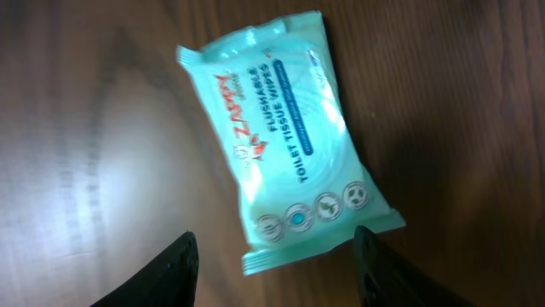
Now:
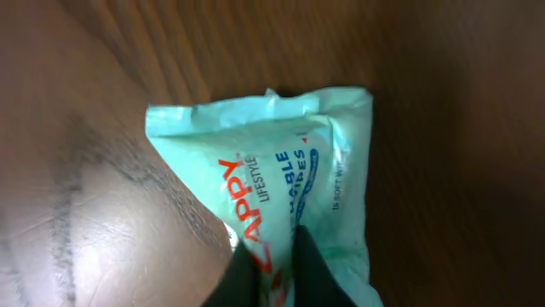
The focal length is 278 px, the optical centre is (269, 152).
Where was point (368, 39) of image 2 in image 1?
[342, 20]
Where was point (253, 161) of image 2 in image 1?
[236, 77]
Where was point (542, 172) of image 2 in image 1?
[453, 146]
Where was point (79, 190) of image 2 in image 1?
[113, 83]
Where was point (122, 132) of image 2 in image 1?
[151, 49]
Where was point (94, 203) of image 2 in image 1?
[121, 95]
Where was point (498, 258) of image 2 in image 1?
[407, 201]
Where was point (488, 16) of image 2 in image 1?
[437, 22]
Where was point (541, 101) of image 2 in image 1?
[464, 93]
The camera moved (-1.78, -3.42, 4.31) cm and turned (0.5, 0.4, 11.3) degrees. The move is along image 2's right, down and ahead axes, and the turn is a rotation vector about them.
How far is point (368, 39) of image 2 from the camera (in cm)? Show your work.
Match in image 1: (342, 20)
Lens distortion: small
Corrected for the turn = (342, 20) rotated by (-0.5, -0.4, -11.3) degrees = (313, 12)
Parallax in x = 313 - 368 = -55 px
Pixels from centre = 313 - 269 = 44 px
Depth = (focal length * move right - pixels from centre * move ahead) / parallax = (278 * (-1.78) - 44 * 4.31) / (-55) = (-494.84 - 189.64) / (-55) = -684.48 / (-55) = 12.4 cm
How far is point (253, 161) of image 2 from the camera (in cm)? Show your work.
Match in image 1: (236, 77)
Lens distortion: small
Corrected for the turn = (236, 77) rotated by (-0.5, -0.4, -11.3) degrees = (220, 88)
Parallax in y = 88 - 161 = -73 px
Pixels from centre = 88 - 152 = -64 px
Depth = (focal length * move down - pixels from centre * move ahead) / parallax = (278 * (-3.42) - (-64) * 4.31) / (-73) = (-950.76 - (-275.84)) / (-73) = -674.92 / (-73) = 9.2 cm
